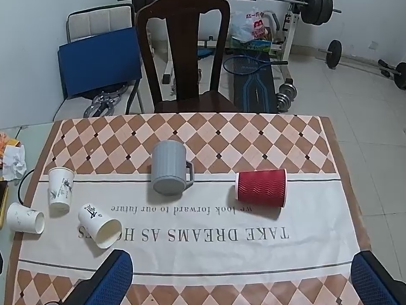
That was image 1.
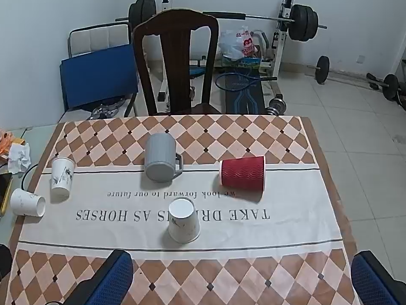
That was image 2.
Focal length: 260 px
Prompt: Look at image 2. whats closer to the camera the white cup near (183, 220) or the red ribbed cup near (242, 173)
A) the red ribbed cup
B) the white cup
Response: B

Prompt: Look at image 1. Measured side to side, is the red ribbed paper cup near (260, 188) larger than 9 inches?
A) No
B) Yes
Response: A

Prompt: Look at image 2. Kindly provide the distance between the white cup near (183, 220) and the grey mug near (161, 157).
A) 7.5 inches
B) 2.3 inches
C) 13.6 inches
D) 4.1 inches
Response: A

